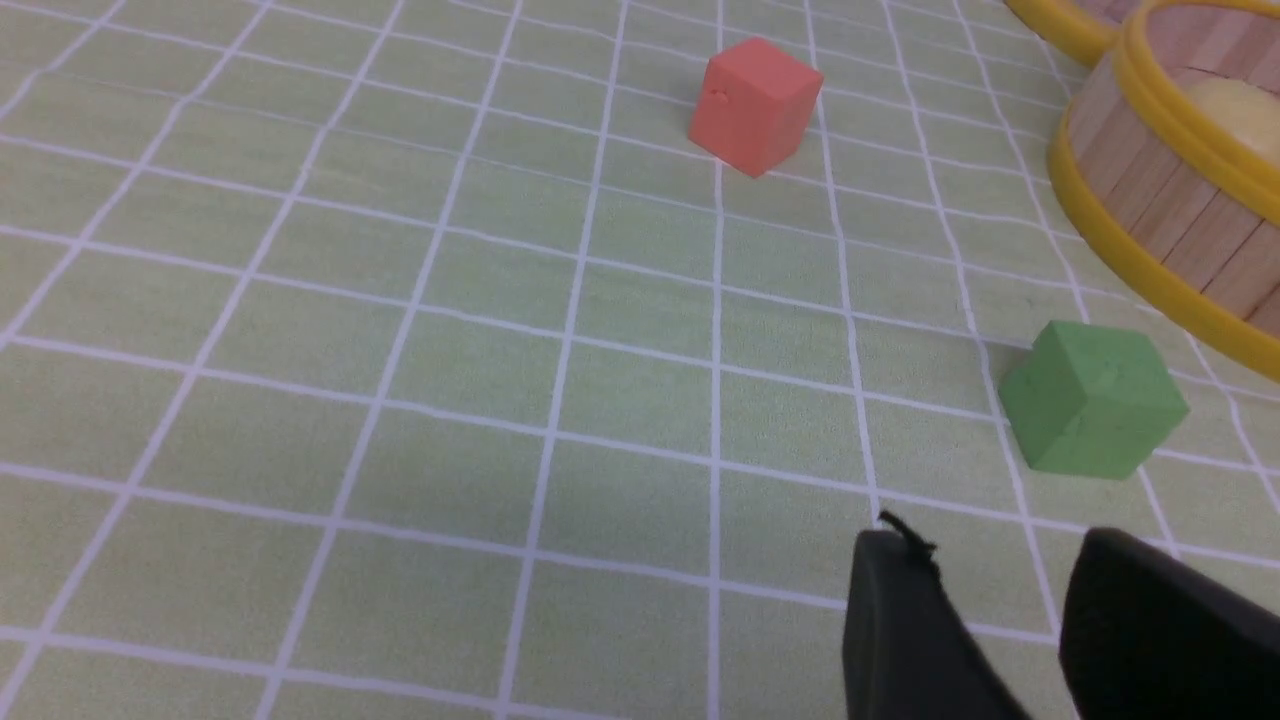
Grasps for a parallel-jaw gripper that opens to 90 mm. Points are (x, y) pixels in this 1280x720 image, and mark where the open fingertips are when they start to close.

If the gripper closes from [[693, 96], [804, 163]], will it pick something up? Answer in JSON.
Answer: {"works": true}

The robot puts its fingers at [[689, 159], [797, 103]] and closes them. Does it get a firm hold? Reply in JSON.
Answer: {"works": true}

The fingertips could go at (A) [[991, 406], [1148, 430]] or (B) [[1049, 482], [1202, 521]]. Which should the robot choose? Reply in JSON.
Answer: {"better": "A", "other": "slips"}

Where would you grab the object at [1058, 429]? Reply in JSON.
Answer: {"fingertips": [[962, 403], [1197, 470]]}

